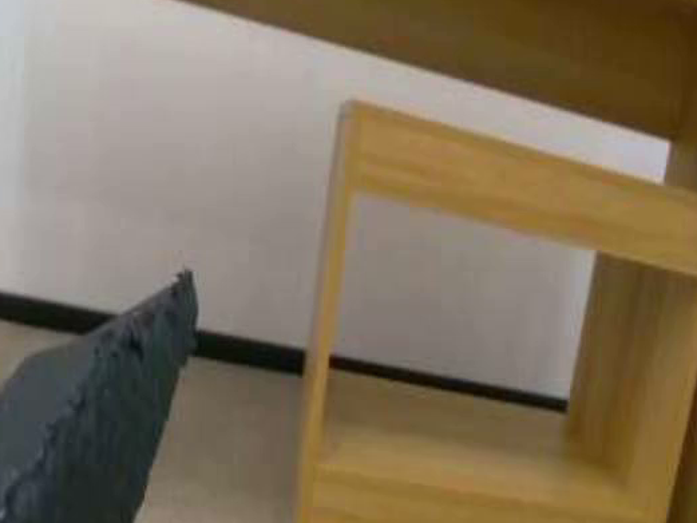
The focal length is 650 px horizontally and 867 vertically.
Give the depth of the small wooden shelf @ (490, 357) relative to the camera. 1535 mm or so.
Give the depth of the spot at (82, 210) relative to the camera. 1450 mm or so.
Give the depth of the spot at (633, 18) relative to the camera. 1152 mm or so.
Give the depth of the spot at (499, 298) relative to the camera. 1525 mm or so.
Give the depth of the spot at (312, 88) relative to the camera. 1464 mm or so.
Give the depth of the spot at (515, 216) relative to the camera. 906 mm or so.
